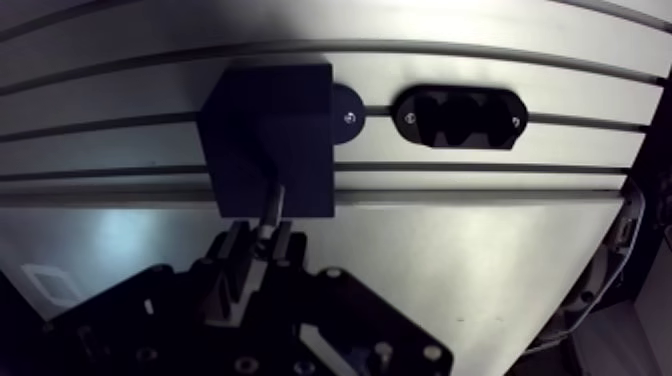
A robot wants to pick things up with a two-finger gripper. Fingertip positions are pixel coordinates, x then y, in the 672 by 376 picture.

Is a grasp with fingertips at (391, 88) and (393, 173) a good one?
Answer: No

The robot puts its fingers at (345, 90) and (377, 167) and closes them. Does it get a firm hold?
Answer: No

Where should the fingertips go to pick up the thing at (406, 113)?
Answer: [[455, 69], [470, 154]]

